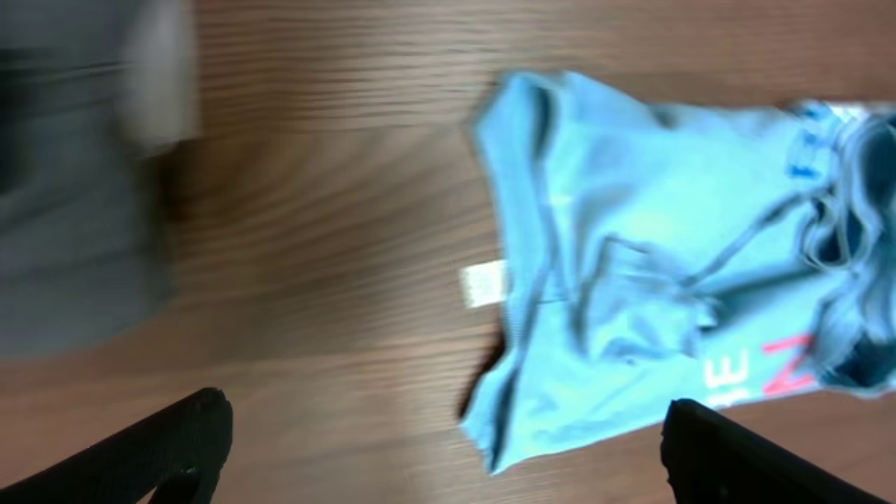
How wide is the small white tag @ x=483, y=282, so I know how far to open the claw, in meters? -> 0.026 m
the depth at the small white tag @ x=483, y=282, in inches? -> 10.5 in
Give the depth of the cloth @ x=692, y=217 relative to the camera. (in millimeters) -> 263 mm
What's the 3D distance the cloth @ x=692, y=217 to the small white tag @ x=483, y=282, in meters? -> 0.127 m
